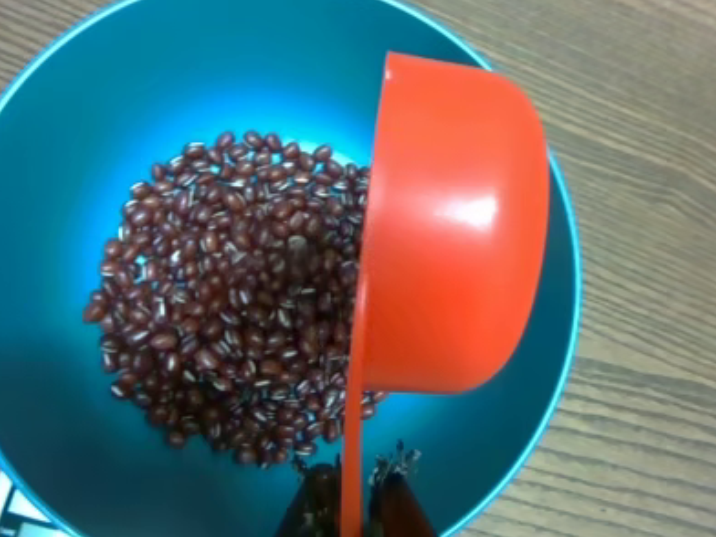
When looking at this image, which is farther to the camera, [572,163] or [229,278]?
[572,163]

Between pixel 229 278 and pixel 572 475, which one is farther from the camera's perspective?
pixel 572 475

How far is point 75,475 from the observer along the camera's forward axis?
153 millimetres

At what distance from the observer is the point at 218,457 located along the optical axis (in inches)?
7.57

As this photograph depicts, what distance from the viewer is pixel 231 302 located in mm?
202

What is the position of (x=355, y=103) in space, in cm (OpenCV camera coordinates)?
(-0.1, -5.7, 20.4)

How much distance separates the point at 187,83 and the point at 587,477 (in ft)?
0.770

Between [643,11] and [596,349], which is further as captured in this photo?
[643,11]

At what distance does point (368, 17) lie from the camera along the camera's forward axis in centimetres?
17.5

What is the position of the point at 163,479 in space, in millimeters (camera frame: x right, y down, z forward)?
(-58, 63, 177)

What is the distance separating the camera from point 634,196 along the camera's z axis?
0.967 feet

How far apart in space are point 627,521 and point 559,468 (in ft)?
0.135

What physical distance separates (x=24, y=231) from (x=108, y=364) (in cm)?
4.9

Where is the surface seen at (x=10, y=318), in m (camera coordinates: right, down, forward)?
(-0.093, 0.013, 0.159)

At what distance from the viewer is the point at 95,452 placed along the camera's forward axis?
0.168 metres

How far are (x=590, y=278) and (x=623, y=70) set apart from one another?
113 mm

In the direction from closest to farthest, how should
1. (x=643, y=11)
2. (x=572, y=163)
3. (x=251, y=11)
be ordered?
(x=251, y=11) → (x=572, y=163) → (x=643, y=11)

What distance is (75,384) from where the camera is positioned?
0.178m

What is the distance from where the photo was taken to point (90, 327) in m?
0.192

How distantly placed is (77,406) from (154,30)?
11.1cm

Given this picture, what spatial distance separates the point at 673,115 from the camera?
0.307m

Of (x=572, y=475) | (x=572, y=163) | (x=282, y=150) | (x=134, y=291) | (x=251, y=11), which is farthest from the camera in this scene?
(x=572, y=163)

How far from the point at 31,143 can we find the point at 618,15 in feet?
0.945
